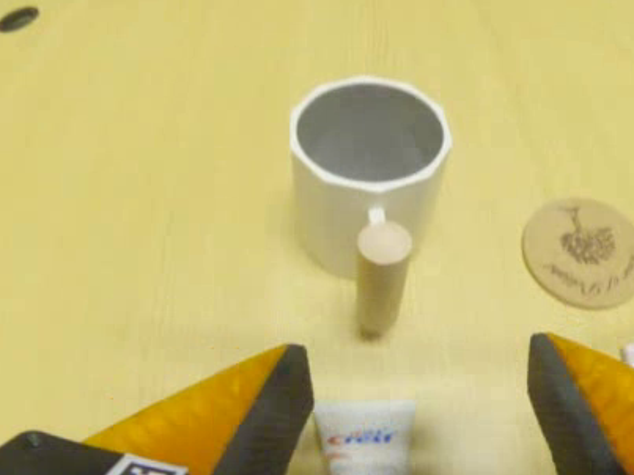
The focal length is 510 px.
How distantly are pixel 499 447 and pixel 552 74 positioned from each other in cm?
29.4

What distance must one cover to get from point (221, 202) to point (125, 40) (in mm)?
218

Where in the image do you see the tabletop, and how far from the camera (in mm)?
(38, 205), 285 mm

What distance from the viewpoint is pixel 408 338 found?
24.0 centimetres

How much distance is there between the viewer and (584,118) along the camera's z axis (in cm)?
30.2

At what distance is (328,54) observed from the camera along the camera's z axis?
347 mm

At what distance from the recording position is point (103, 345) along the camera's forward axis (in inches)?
9.32

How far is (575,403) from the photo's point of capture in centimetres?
10.3

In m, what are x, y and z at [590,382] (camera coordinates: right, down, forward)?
(0.064, 0.045, 0.109)

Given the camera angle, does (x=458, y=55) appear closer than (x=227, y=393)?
No

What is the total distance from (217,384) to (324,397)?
11.1 cm

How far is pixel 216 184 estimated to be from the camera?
28.6 cm

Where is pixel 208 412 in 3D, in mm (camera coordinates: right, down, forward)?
(-27, 49, 113)

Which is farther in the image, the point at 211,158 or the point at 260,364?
the point at 211,158

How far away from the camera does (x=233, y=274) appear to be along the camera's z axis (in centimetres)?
25.5

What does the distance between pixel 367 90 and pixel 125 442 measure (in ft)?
0.646

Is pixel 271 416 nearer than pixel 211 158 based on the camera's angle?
Yes

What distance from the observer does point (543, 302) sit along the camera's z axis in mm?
239
